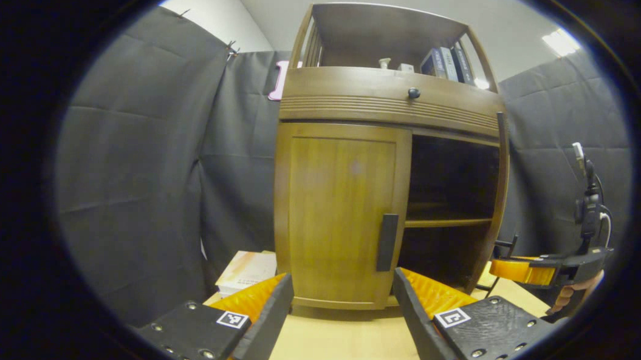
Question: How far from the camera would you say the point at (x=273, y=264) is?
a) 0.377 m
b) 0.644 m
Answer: b)

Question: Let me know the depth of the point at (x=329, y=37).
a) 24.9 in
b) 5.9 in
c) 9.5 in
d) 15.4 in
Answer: a)

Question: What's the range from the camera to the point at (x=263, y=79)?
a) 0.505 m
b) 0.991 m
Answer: b)

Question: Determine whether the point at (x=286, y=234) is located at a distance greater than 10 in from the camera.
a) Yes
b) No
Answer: a)

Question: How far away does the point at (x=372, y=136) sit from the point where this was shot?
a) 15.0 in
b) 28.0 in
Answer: a)

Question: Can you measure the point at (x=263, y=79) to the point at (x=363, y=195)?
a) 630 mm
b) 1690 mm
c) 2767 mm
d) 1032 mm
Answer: d)

